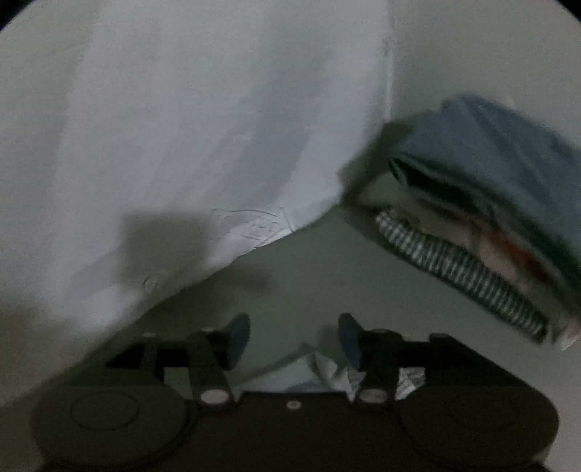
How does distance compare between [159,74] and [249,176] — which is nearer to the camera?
[159,74]

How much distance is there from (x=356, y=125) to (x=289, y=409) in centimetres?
36.0

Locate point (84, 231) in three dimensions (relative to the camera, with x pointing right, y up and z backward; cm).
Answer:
(-19.1, 1.6, -18.6)

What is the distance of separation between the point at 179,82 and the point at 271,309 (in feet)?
0.809

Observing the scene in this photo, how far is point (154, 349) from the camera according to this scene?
7.8cm

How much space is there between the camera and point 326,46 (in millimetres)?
246

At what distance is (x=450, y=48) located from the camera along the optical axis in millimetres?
277

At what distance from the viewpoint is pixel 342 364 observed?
0.787 feet

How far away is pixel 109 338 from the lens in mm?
251

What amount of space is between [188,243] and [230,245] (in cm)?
5.5

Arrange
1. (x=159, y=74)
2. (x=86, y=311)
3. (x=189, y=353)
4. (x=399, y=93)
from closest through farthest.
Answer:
(x=189, y=353), (x=159, y=74), (x=86, y=311), (x=399, y=93)

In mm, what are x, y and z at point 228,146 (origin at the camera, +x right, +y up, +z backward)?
(-66, 100, -243)

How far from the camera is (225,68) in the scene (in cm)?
19.8

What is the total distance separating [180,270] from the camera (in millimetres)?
282

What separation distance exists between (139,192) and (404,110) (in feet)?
1.436

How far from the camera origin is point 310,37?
0.748 ft

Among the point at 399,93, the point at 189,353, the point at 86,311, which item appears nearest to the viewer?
the point at 189,353

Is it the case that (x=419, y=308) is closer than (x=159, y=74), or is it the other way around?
(x=159, y=74)

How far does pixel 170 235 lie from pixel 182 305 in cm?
10.0

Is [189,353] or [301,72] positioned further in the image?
[301,72]

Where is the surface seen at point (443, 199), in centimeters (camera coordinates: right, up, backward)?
(13.8, 4.6, -22.4)

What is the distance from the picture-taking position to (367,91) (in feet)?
1.059

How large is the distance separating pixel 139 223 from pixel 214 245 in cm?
9.4
